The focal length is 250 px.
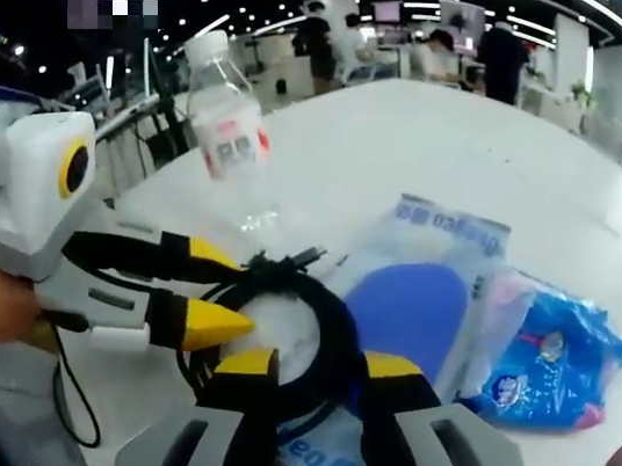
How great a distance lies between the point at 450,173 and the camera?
25.8 cm

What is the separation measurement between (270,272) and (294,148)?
0.244 metres

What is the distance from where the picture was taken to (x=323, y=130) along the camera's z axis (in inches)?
15.86

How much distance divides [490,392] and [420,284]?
3.32 inches

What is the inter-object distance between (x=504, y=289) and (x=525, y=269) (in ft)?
0.227

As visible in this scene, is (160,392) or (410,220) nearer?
(160,392)

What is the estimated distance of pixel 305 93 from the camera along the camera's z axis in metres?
3.903

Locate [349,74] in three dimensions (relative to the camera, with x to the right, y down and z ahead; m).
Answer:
(0.429, -1.808, 2.359)

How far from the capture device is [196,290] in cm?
18.4

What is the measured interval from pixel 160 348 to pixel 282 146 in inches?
12.79

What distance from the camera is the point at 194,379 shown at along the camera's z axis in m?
0.118

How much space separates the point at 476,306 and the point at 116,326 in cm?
19.9

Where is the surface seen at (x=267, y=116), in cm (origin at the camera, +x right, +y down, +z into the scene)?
(-10.6, -28.3, 54.4)

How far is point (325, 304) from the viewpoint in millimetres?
144

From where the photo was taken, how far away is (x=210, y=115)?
14.9 cm

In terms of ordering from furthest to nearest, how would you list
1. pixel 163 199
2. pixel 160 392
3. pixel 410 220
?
pixel 163 199
pixel 410 220
pixel 160 392

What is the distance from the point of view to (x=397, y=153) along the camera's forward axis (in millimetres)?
306

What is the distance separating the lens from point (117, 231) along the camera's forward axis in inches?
4.60

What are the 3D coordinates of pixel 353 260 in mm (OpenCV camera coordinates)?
(31, 20, 176)

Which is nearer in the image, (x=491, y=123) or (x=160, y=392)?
(x=160, y=392)

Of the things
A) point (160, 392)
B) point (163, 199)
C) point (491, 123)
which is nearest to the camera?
point (160, 392)

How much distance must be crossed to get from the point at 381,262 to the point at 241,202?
12.1cm

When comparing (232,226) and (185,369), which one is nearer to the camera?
(185,369)
